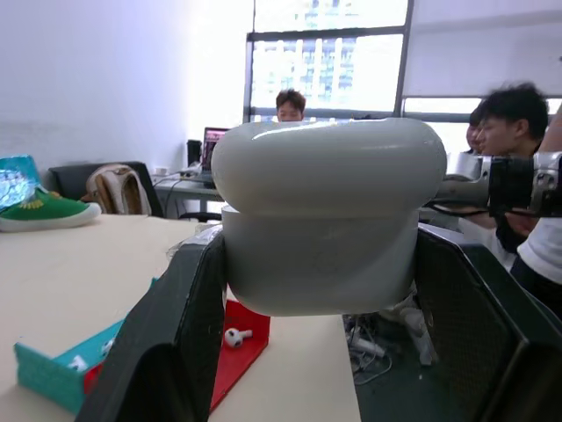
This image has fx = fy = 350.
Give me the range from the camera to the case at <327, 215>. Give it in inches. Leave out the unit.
3.2
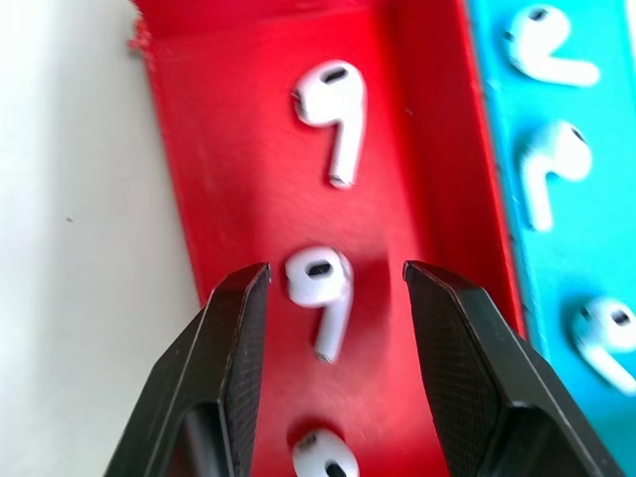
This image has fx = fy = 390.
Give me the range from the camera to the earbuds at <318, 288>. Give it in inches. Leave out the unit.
4.2
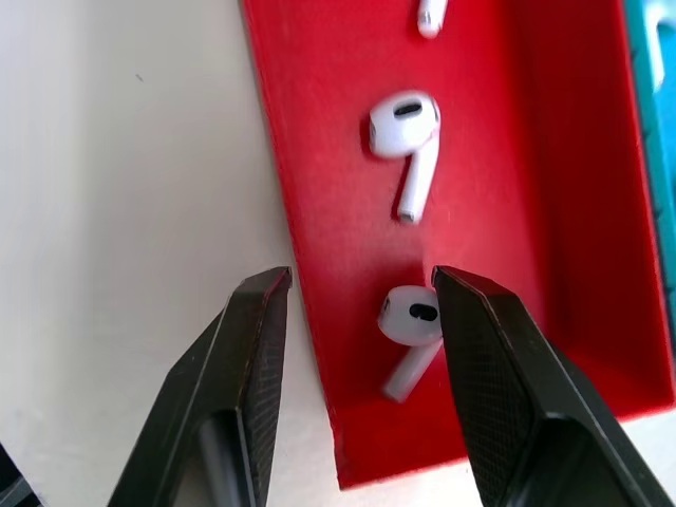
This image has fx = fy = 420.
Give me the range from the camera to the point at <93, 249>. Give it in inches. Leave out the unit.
4.6
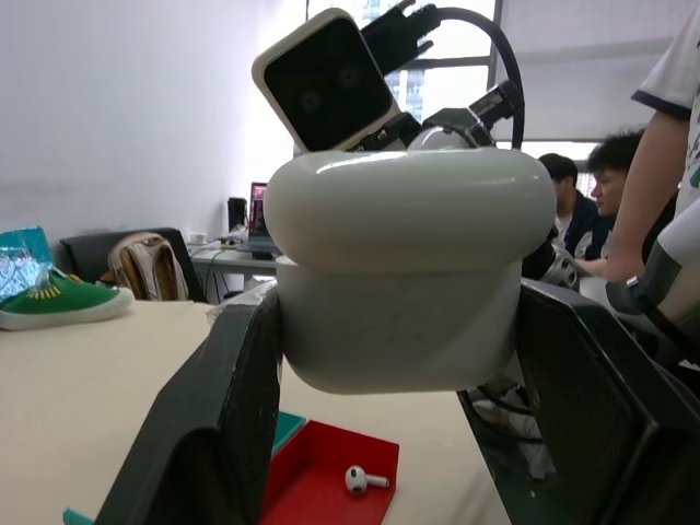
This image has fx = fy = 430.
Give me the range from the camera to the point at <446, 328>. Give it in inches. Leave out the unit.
3.5
